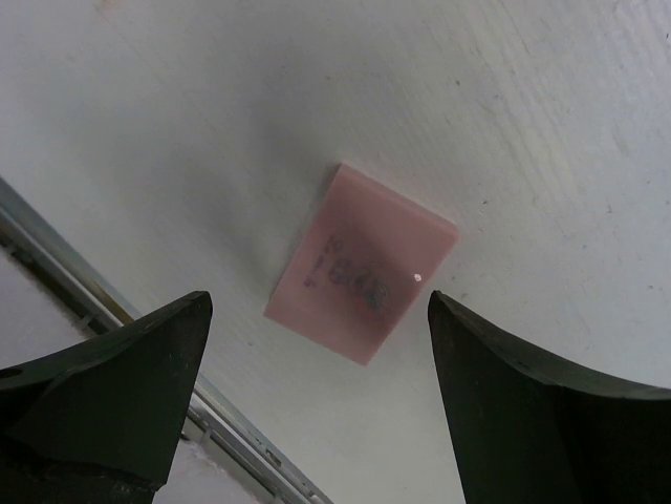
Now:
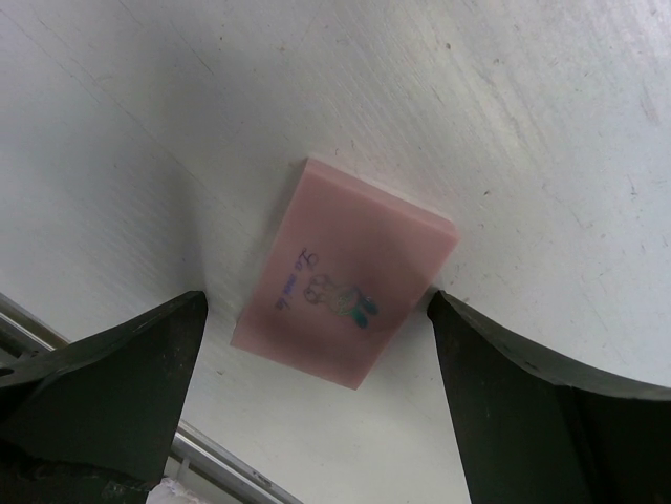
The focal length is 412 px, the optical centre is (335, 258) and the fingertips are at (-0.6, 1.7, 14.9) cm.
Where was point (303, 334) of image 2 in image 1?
[324, 310]
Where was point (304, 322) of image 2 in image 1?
[326, 300]
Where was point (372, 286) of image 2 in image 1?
[385, 273]
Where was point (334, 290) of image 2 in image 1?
[354, 273]
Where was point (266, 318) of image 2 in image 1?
[295, 294]
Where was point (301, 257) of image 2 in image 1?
[329, 243]
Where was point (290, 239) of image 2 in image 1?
[322, 228]
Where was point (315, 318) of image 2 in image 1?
[335, 297]
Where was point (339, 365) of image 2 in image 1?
[352, 342]
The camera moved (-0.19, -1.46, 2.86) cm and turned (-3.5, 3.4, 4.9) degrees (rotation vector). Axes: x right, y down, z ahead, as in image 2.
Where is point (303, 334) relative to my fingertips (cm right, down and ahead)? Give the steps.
Match in image 1: (324, 310)
Lens distortion: small
Corrected for the turn = (324, 310) rotated by (3.5, -3.4, -4.9) degrees = (303, 287)
Parallax in y = 287 − 334 = -47 px
Pixels from centre = 287 − 258 = 29 px
Depth = (focal length × move down − pixels from centre × move ahead) / parallax = (412 × (-1.46) − 29 × 2.86) / (-47) = (-601.52 − 82.94) / (-47) = -684.46 / (-47) = 14.6 cm
Right of the camera = (x − centre x) × depth / focal length = (303 − 335) × 14.6 / 412 = -1.1 cm
Down from the camera = (y − centre y) × depth / focal length = (334 − 258) × 14.6 / 412 = 2.7 cm
From the fingertips = (right, down, depth) − fingertips = (-1.1, 2.7, 14.6) − (-0.6, 1.7, 14.9) = (-0.5, 1.0, -0.3) cm
If I closed now, would that point be between the fingertips? yes
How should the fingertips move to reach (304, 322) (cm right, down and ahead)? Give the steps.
Match in image 1: (326, 300)
Lens distortion: small
Corrected for the turn = (326, 300) rotated by (3.5, -3.4, -4.9) degrees = (304, 276)
Parallax in y = 276 − 322 = -46 px
Pixels from centre = 276 − 258 = 18 px
Depth = (focal length × move down − pixels from centre × move ahead) / parallax = (412 × (-1.46) − 18 × 2.86) / (-46) = (-601.52 − 51.48) / (-46) = -653 / (-46) = 14.2 cm
Right of the camera = (x − centre x) × depth / focal length = (304 − 335) × 14.2 / 412 = -1.1 cm
Down from the camera = (y − centre y) × depth / focal length = (322 − 258) × 14.2 / 412 = 2.2 cm
From the fingertips = (right, down, depth) − fingertips = (-1.1, 2.2, 14.2) − (-0.6, 1.7, 14.9) = (-0.5, 0.5, -0.7) cm
If I closed now, would that point be between the fingertips? yes
